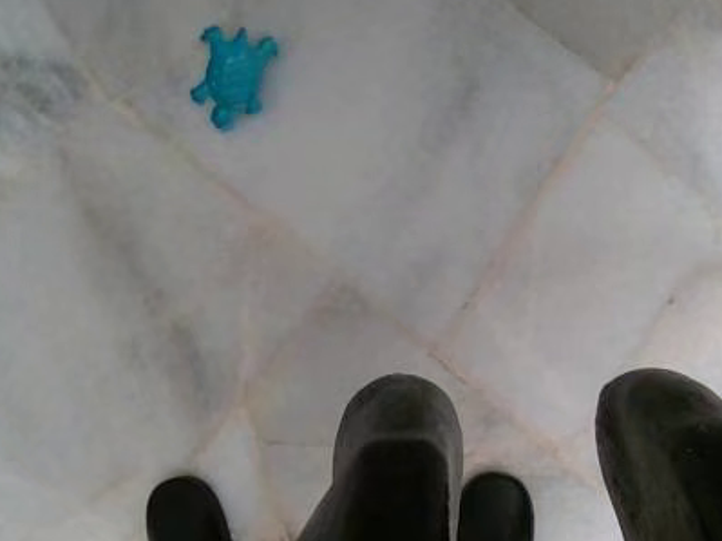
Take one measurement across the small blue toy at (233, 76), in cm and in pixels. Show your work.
Physical span: about 8.9 cm
Edge pixels: (223, 130), (242, 30)
Apparent span = sqrt((242 - 223)^2 + (130 - 30)^2) = 102 px
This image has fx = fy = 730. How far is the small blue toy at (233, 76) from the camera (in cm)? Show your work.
Distance from the camera = focal length * physical span / apparent span = 730 * 8.9 / 102 = 63.7 cm
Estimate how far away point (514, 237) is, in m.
0.638
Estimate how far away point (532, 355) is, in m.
0.635
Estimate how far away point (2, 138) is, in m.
0.675
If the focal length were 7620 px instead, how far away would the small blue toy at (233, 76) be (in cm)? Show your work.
Distance from the camera = focal length * physical span / apparent span = 7620 * 8.9 / 102 = 664.9 cm
